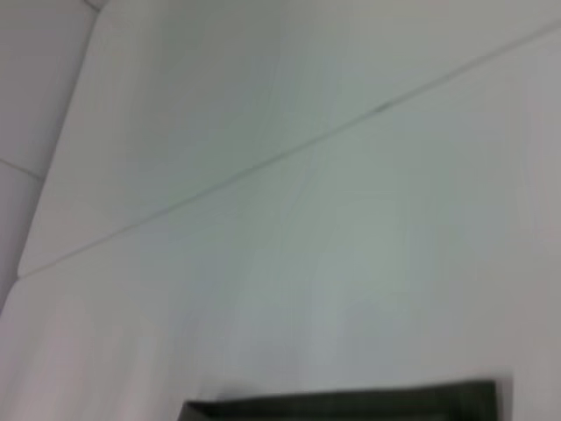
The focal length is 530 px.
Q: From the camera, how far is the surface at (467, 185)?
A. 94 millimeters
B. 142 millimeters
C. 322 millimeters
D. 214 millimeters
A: C
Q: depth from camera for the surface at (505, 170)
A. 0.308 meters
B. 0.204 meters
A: A
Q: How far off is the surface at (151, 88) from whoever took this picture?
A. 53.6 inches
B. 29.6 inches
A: B
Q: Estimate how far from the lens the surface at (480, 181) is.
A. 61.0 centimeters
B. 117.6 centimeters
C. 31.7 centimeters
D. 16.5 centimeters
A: C
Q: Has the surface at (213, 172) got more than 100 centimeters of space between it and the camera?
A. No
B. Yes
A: A
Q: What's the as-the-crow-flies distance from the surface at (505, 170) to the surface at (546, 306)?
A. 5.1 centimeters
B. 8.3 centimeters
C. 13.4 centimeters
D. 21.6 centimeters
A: B
